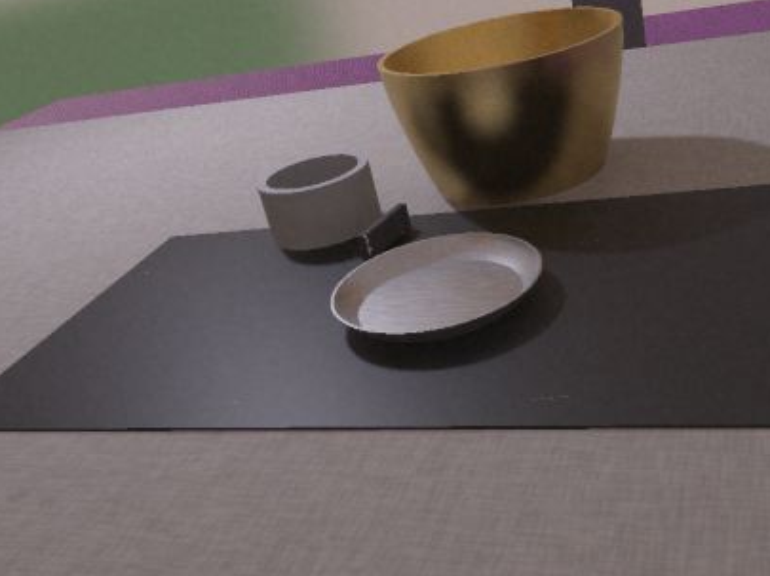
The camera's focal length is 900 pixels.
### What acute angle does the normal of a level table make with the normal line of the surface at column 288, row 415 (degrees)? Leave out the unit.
0

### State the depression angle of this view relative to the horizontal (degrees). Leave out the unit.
24

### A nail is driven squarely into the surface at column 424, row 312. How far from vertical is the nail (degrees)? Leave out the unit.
0

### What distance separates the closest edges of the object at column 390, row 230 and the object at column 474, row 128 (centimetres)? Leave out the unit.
4.2

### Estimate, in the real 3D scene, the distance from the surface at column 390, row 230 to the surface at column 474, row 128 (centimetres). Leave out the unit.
9.8

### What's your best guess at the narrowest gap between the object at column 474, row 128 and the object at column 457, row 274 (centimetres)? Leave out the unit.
8.0

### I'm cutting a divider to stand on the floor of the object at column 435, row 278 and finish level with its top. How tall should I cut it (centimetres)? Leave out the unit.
1.4

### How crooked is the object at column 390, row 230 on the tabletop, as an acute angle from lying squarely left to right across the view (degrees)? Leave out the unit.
58

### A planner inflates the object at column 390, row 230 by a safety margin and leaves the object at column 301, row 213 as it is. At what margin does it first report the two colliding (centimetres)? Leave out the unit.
2.9

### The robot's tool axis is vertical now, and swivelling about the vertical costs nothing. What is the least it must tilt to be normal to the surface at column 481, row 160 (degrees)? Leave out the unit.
74

